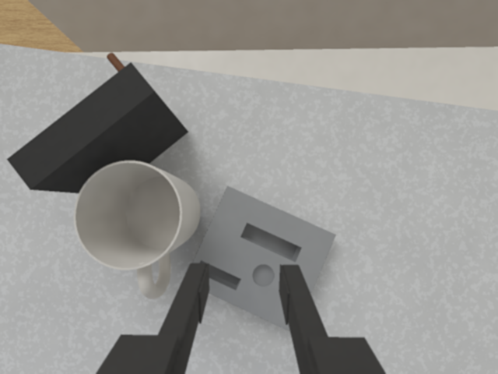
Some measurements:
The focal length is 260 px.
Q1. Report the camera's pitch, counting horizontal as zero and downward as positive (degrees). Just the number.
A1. 86

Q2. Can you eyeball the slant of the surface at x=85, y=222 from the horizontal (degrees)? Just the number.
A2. 90

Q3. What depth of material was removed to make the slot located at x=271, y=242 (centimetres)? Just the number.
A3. 1.7

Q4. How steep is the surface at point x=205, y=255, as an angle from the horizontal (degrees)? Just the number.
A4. 0

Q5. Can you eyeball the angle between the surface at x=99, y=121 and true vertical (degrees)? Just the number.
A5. 90

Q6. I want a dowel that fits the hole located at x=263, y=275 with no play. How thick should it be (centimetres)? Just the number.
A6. 1.9

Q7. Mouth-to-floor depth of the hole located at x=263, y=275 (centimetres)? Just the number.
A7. 0.5

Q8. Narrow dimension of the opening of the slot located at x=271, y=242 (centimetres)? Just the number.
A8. 1.4

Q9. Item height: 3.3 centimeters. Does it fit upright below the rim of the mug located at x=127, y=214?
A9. yes

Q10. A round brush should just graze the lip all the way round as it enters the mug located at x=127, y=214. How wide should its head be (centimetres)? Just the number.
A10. 7.0

